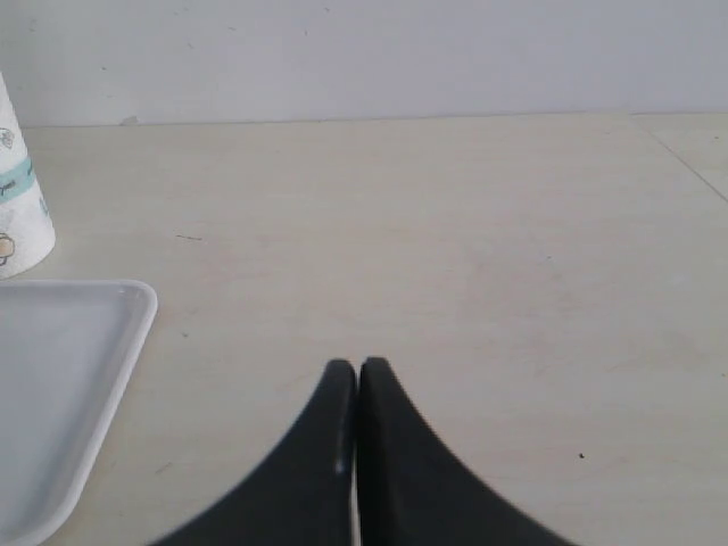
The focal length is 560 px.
> In the actual world, pixel <32, 349> is how far from pixel <567, 255>?
37.1 centimetres
> Depth-wise, how much farther is pixel <435, 118> than pixel <567, 255>?
21.6 centimetres
> Estimate the camera's range to pixel <366, 213>.
47.8 centimetres
